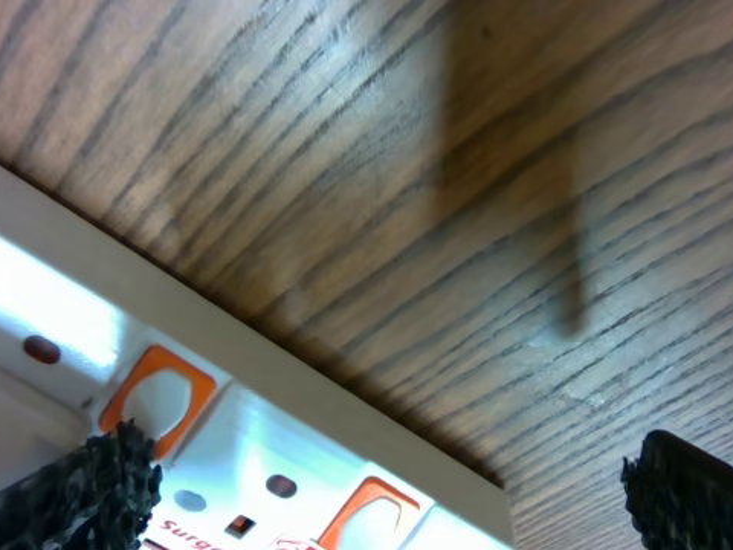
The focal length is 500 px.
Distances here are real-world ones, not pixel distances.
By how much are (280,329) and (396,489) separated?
0.045 m

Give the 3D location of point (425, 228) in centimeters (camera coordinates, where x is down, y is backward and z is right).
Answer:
(-1.0, -10.4, 1.2)

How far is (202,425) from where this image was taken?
0.106 meters

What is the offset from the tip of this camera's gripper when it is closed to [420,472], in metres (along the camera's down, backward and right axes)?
(0.013, -0.022, 0.007)

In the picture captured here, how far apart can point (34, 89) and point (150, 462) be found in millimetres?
75

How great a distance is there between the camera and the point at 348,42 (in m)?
0.089

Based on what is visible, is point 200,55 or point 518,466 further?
point 518,466

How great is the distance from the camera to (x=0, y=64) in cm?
9.8

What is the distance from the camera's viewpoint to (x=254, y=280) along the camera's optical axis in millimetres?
114

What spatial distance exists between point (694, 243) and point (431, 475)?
3.10 inches

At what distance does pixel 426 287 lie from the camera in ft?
0.360

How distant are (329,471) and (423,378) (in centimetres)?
3.1

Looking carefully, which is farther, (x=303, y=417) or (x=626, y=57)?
(x=303, y=417)

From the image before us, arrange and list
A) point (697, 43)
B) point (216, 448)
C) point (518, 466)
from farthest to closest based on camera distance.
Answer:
1. point (518, 466)
2. point (216, 448)
3. point (697, 43)

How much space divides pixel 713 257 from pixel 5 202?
0.143 metres

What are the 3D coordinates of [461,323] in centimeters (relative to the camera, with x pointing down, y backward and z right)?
(1.1, -11.3, 2.2)

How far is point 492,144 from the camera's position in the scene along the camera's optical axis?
9.4 centimetres

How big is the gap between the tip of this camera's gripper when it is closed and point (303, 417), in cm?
2.5

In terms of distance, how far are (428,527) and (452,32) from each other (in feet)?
0.346

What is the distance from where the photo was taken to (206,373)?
10.4 centimetres

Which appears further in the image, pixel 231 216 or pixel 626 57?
pixel 231 216

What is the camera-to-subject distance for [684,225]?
9.7 cm

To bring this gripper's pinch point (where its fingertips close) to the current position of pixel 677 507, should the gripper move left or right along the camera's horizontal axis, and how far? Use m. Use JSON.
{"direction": "right", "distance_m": 0.045}

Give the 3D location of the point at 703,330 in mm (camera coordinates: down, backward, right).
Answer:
(13, -107, 76)

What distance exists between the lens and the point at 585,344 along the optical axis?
0.367ft

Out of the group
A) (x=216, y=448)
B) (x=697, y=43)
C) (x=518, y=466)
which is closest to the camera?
(x=697, y=43)

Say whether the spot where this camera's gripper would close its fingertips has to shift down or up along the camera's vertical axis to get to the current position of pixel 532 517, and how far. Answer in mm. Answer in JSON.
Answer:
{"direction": "down", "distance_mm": 36}
